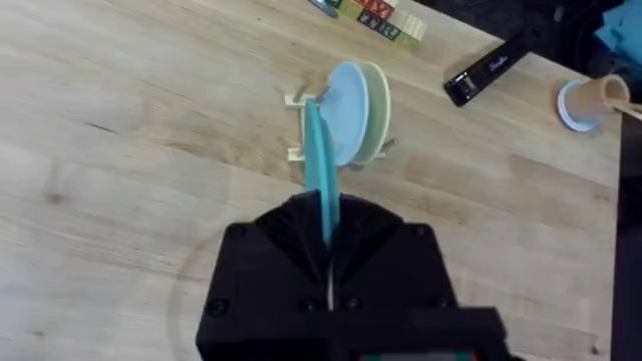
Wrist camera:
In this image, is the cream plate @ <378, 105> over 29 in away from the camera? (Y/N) N
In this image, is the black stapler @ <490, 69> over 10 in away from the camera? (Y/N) Y
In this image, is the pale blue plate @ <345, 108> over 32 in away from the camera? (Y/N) N
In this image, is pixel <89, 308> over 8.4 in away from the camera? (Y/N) Y
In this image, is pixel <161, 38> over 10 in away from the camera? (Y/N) Y
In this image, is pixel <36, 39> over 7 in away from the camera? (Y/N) Y
